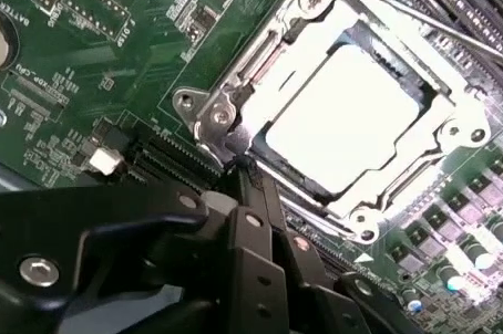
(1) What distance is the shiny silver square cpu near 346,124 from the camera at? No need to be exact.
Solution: 6 inches.
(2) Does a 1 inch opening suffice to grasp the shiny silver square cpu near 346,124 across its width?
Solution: Nope.
